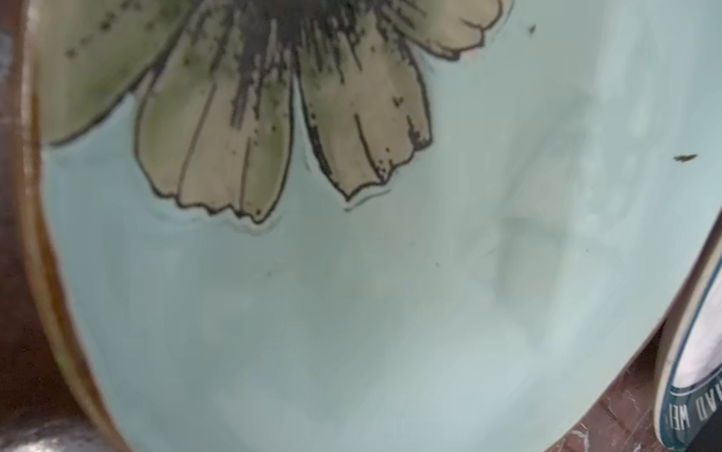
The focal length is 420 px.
Roughly how much farther back than the surface at column 414, row 118 is the surface at column 636, row 440? Roughly is fine. Tell me briefly.
The surface at column 636, row 440 is 0.16 meters farther back.

Depth estimate for the pale green plate at column 414, row 319, please. Roughly is fine. Tell me briefly.
About 0.12 meters from the camera.

In the actual world, the pale green plate at column 414, row 319 is how far from the surface at column 296, row 265? Roughly is fine. Tell me briefly.
Roughly 0.04 meters.

